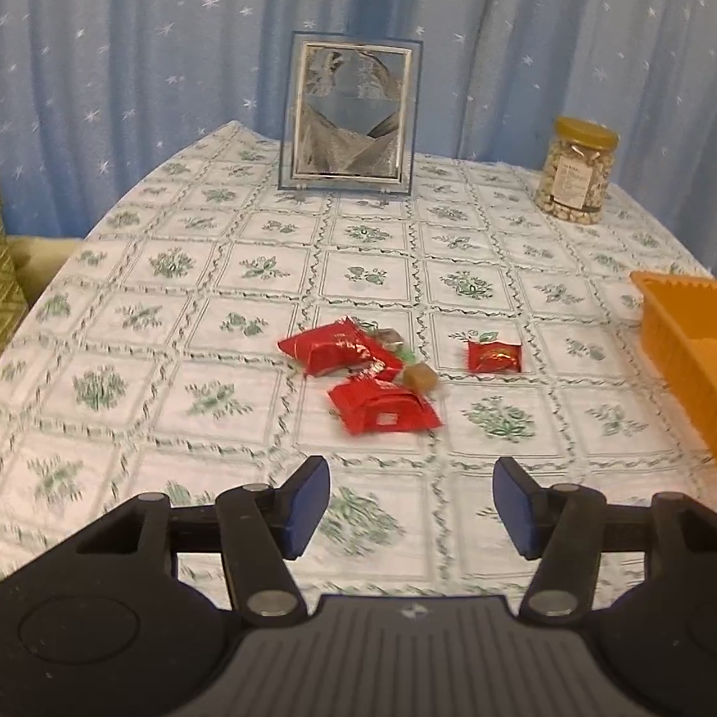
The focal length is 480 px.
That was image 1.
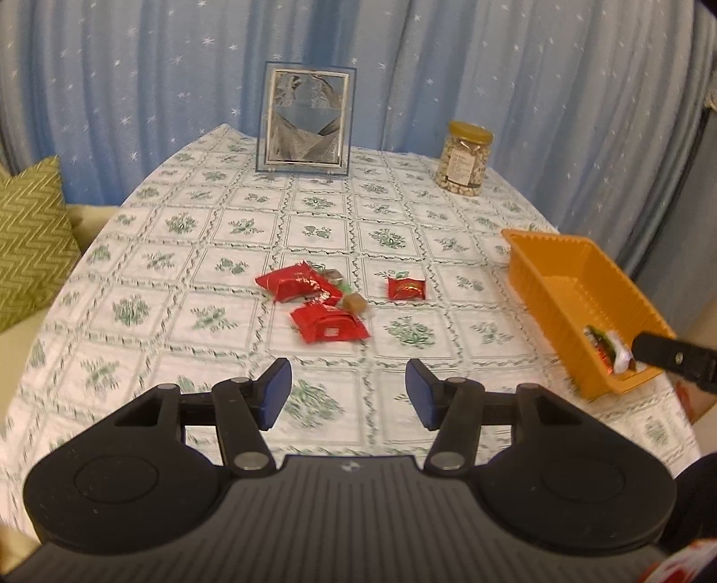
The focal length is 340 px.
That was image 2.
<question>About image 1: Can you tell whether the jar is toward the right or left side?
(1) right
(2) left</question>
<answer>1</answer>
